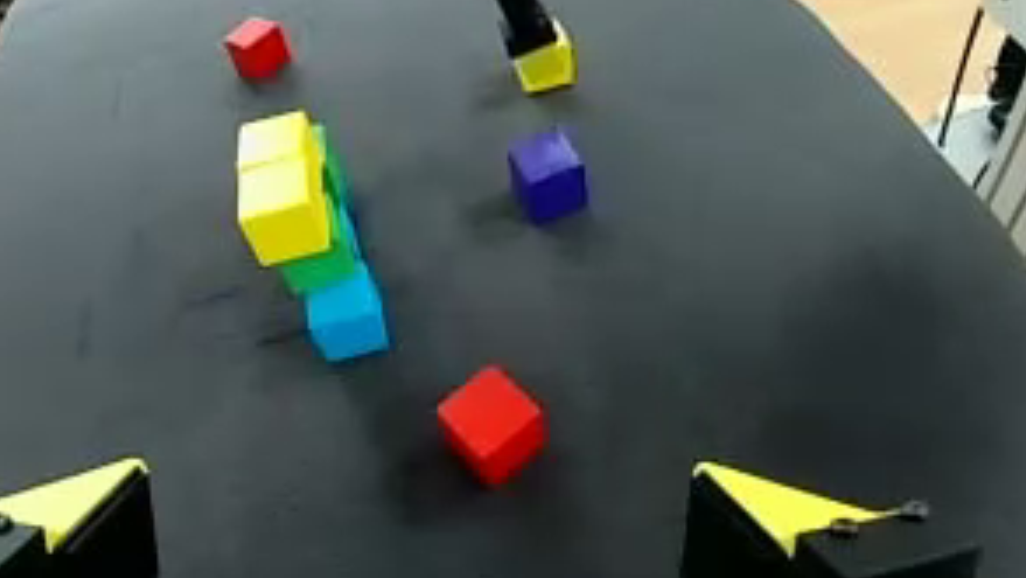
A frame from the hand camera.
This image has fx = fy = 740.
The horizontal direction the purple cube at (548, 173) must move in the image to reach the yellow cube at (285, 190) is left.
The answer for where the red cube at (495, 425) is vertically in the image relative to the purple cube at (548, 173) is down.
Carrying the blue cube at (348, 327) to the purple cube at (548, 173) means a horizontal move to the right in the frame.
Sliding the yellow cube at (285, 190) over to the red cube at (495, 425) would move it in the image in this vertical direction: down.
